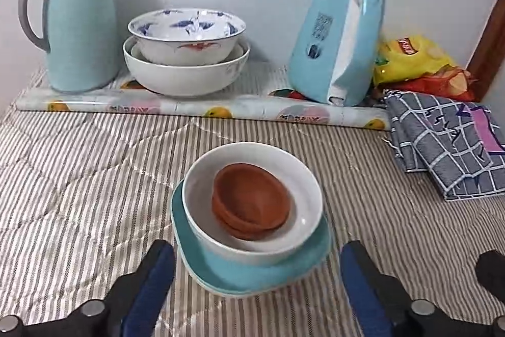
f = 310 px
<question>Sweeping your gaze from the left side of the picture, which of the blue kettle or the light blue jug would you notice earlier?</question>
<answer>the light blue jug</answer>
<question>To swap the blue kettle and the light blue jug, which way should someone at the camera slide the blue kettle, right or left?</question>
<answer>left</answer>
